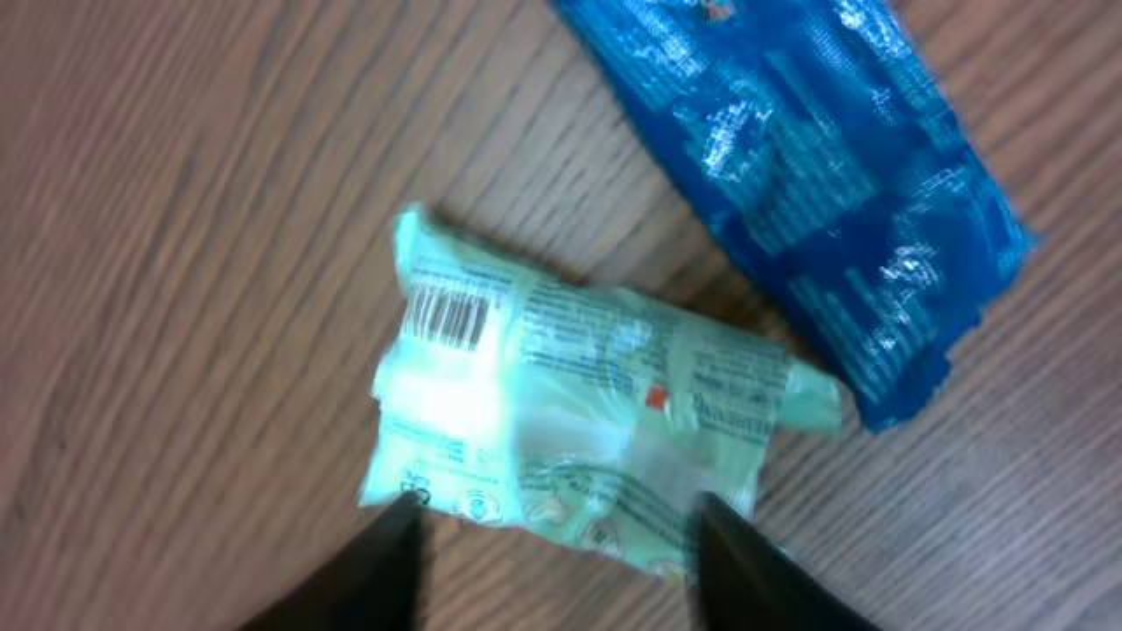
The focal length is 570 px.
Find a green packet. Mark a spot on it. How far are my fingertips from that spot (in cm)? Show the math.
Where the fingertips would meet: pixel (554, 522), depth ≈ 9.5 cm
Green packet: pixel (582, 404), depth ≈ 14.2 cm
Forward = object depth − fingertip depth = 14.2 − 9.5 = 4.7 cm
Right of the fingertips ≈ 0.7 cm
Down from the fingertips ≈ -1.2 cm
Straight-line distance = √(forward² + right² + down²) = √(4.7² + 0.7² + (-1.2)²) = 4.9 cm
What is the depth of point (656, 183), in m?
0.159
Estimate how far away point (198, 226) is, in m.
0.189
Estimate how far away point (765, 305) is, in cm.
15.9
